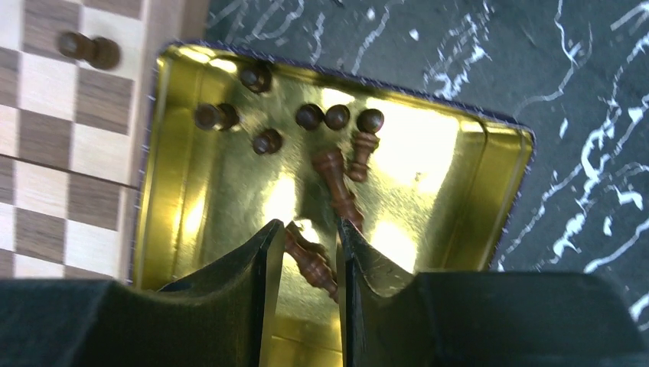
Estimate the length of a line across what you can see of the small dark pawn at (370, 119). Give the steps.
Real size ~ 1.2 cm
Edge pixels: (370, 108), (370, 133)
Size in pixels = 133 - 108 = 25 px
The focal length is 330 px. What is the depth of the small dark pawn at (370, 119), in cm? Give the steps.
Depth = focal length * real size / size in pixels = 330 * 1.2 / 25 = 15.8 cm
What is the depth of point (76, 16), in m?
0.167
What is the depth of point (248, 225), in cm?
20.8
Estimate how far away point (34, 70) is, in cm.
17.4
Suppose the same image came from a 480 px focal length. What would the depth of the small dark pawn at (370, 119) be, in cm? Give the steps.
Depth = focal length * real size / size in pixels = 480 * 1.2 / 25 = 23.0 cm
